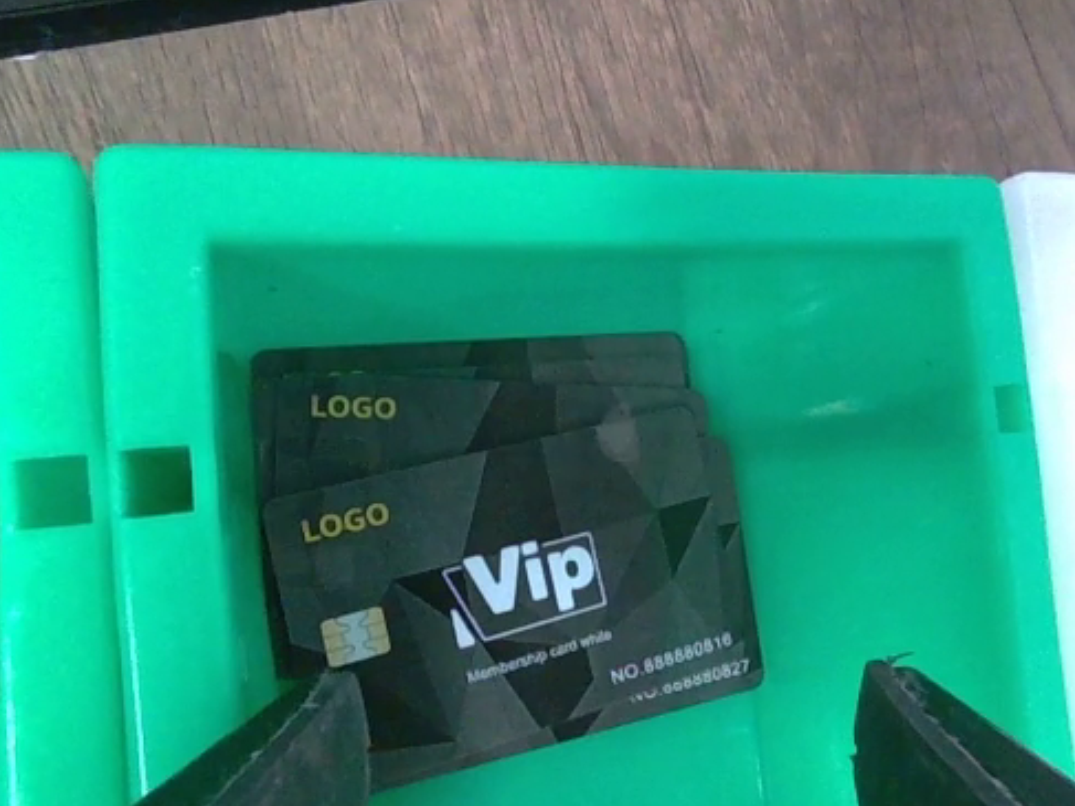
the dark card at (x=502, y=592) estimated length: 0.082 meters
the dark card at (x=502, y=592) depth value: 0.164 meters
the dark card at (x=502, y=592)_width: 0.054 meters
